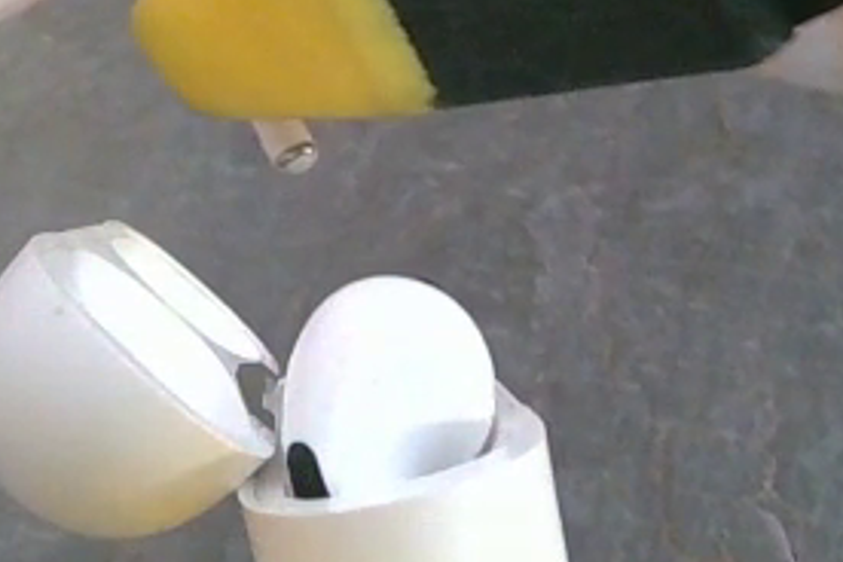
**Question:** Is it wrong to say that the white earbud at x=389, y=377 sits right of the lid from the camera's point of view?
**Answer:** no

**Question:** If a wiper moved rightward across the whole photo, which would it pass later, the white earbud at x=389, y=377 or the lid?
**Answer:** the white earbud

